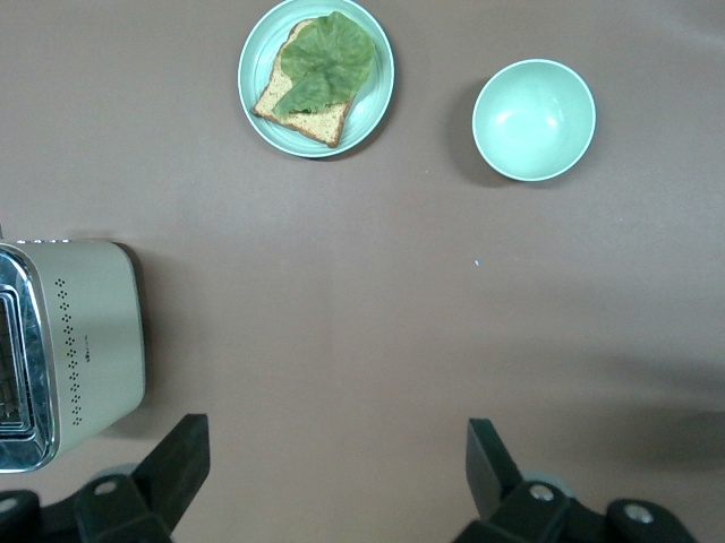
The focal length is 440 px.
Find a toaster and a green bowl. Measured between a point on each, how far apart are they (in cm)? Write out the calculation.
Toaster: at (71, 334), depth ≈ 48.7 cm
Green bowl: at (535, 113), depth ≈ 52.9 cm
Gap in the image plane ≈ 59.5 cm
Depth gap = 52.9 - 48.7 = 4.2 cm
Straight-line distance = sqrt(gap in the image plane^2 + depth gap^2) = sqrt(59.5^2 + 4.2^2) = 59.6 cm
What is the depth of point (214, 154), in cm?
59.3
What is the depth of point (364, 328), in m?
0.593
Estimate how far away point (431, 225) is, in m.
0.569
